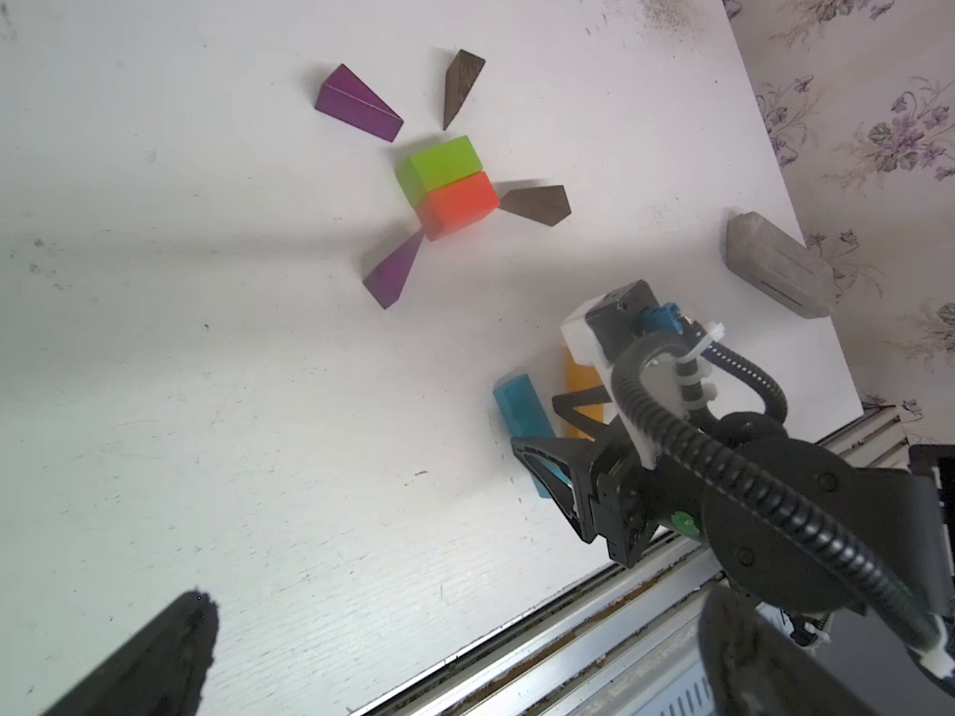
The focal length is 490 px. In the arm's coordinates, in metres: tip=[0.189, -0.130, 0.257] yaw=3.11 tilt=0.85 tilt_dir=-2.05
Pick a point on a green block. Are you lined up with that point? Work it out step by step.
Green block: at (444, 164)
Where the gripper would land if it went straight down: (285, 526)
Offset right in the picture ≈ 0.092 m
Offset up in the picture ≈ 0.249 m
Picture right, in the arm's axes = (cos(yaw), sin(yaw)) = (cos(3.11), sin(3.11)) = (-1.000, 0.032)
Picture up, in the arm's axes = (-sin(yaw), cos(yaw)) = (-0.032, -1.000)
Move = offset right * picture right + offset up * picture up = 0.092 * (-1.000, 0.032) + 0.249 * (-0.032, -1.000) = (-0.100, -0.246) m
New position = tip + move = (0.189, -0.130) + (-0.100, -0.246) = (0.089, -0.376) m
Distance to move = sqrt((-0.100)^2 + (-0.246)^2) = 0.266 m
Lined up (within 0.02 m)? 0.266 >= 0.02, so no
